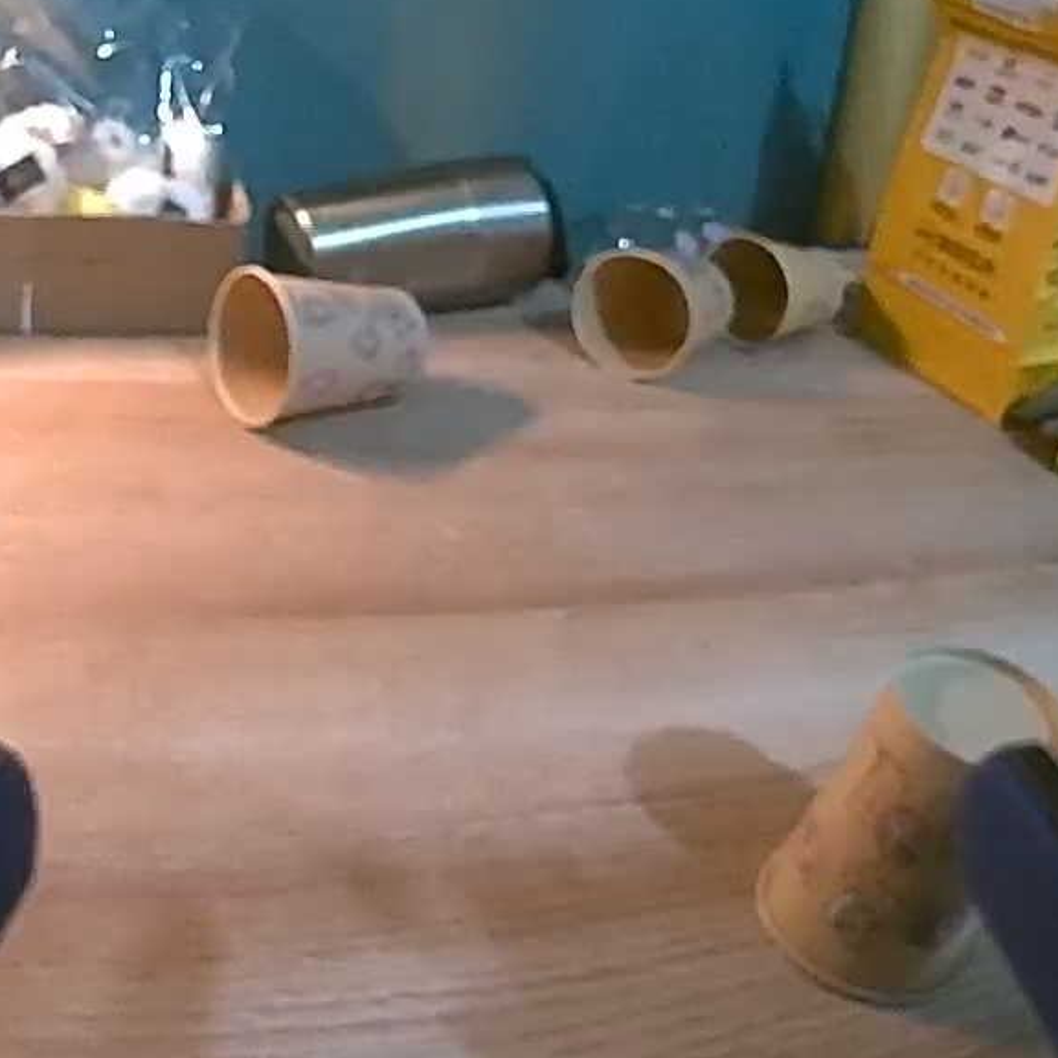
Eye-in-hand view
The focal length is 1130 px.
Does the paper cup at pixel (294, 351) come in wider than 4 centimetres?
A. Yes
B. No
A
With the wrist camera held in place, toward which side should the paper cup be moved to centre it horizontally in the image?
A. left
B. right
B
